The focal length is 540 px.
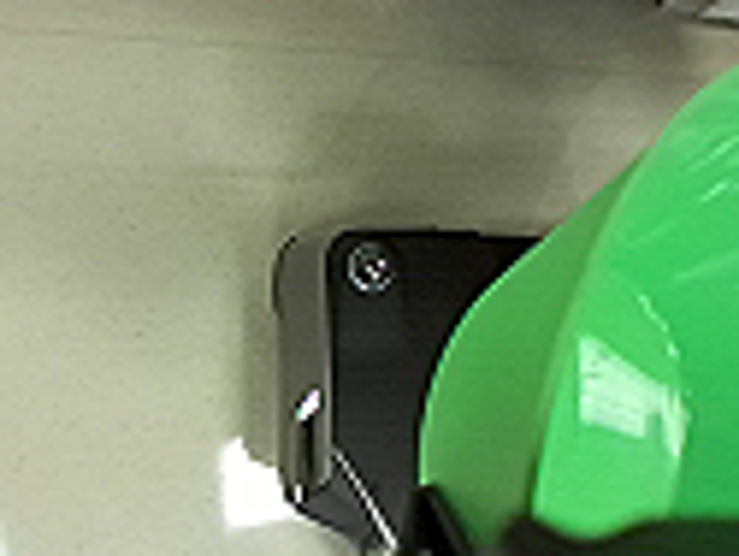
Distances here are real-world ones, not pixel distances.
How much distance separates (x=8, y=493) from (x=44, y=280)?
11.72 inches

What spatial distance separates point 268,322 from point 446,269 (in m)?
0.34

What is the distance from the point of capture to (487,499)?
0.407ft

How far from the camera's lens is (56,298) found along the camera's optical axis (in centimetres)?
77.0

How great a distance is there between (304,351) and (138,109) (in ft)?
1.74

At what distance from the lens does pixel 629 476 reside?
0.634 ft

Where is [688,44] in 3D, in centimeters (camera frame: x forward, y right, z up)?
(134.3, 77.9, 57.2)

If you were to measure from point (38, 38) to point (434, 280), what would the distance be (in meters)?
0.74

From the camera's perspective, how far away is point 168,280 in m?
0.82

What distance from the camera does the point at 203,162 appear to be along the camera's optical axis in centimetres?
87.9

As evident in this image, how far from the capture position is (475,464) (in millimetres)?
132

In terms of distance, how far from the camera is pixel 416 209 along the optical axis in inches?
39.54

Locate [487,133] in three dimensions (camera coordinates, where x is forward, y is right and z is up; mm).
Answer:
(1091, 237, 292)

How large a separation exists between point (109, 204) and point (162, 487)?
43.9cm

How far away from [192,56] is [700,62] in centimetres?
120.9

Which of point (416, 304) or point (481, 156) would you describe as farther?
point (481, 156)

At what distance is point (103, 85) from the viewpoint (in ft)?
2.79

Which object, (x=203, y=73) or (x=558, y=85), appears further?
(x=558, y=85)

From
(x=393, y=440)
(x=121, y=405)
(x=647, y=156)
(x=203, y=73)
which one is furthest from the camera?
(x=203, y=73)

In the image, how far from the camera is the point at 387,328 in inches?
23.77

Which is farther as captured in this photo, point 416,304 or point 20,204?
point 20,204

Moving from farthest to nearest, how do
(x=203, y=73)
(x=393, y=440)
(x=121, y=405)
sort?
(x=203, y=73) → (x=121, y=405) → (x=393, y=440)

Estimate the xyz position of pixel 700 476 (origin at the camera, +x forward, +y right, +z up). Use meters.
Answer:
(0.199, 0.120, -0.072)
